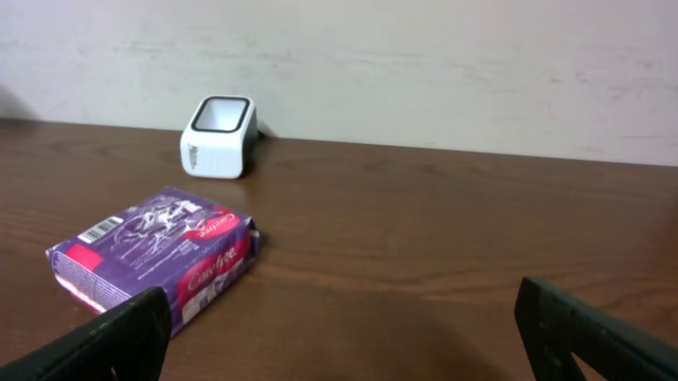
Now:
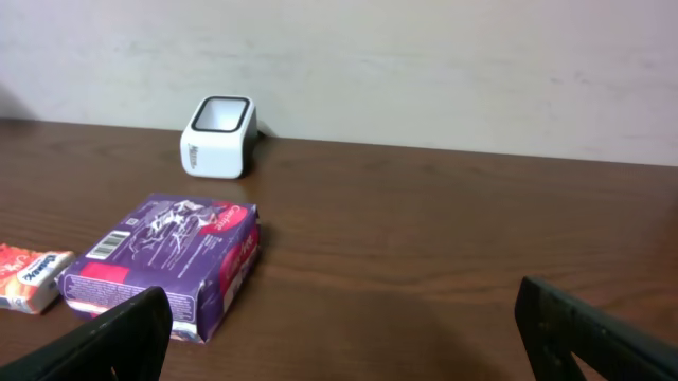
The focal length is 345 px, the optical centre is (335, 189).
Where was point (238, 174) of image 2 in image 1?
[238, 174]
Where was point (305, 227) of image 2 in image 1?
[305, 227]
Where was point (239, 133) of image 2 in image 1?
[239, 134]
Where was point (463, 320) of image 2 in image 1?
[463, 320]
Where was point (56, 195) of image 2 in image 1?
[56, 195]
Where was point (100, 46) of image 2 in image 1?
[100, 46]
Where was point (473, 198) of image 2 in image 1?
[472, 198]
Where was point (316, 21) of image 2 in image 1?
[316, 21]
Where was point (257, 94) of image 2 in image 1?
[258, 94]
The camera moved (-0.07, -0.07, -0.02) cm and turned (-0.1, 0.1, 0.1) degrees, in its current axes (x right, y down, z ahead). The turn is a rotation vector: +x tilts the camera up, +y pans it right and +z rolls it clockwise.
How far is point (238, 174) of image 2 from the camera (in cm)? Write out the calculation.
Same point in image 1: (238, 174)
Lens distortion: small
With the camera's turn undone = (238, 174) rotated by (0.1, -0.1, -0.1) degrees = (237, 174)
Parallax in x = 237 - 238 = -1 px, too small to triangulate
Estimated depth ~ 48.0 cm
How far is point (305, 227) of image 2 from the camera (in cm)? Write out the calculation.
Same point in image 1: (305, 227)
Lens distortion: small
With the camera's turn undone = (305, 227) rotated by (0.1, -0.1, -0.1) degrees = (304, 226)
Parallax in x = 304 - 305 = -1 px, too small to triangulate
Estimated depth ~ 39.7 cm
